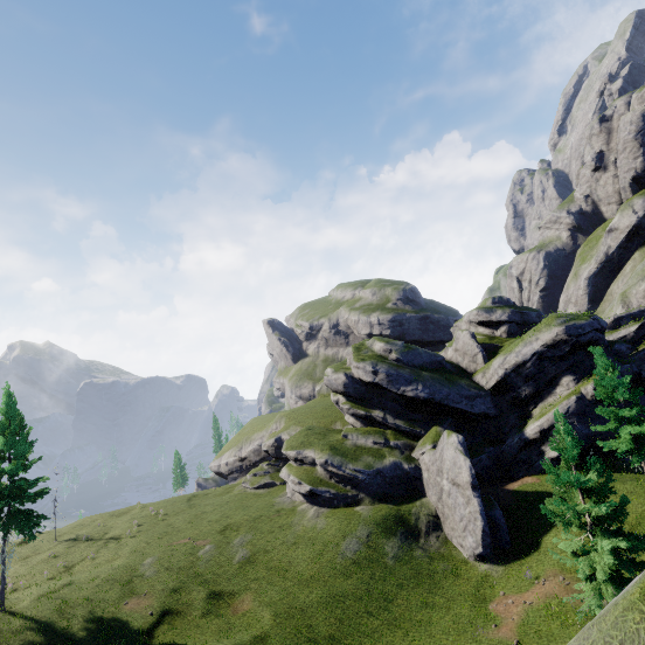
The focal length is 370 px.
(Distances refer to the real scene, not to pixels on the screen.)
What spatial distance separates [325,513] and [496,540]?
14.4 m

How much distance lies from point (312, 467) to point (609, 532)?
27.1 m

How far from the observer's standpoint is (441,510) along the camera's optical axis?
1323 inches

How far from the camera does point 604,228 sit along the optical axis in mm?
67241

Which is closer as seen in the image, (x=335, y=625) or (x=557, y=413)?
(x=557, y=413)

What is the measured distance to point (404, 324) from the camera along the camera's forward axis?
6406cm

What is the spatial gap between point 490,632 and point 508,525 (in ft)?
31.7

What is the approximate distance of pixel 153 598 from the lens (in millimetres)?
27681

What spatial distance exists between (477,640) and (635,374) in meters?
25.2

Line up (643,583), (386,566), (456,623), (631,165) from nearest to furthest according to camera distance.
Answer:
(643,583), (456,623), (386,566), (631,165)

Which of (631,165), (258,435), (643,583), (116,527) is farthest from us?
(631,165)

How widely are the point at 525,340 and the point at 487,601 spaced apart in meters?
21.3

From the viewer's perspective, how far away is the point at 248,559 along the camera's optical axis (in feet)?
105

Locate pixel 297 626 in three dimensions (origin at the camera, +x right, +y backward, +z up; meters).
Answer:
(-1.68, -24.96, -19.45)

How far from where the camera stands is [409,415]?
41.6 metres

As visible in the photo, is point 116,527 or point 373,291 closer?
point 116,527

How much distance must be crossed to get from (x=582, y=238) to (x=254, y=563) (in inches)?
2991

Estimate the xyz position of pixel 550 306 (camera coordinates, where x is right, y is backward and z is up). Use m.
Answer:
(41.91, -70.25, 3.04)

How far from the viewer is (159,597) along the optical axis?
2777 centimetres

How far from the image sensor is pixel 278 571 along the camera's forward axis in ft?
96.1

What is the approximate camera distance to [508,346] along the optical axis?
41441mm

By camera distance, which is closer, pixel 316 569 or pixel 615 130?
pixel 316 569

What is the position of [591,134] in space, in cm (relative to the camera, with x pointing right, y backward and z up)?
(5130, -7144, 3593)
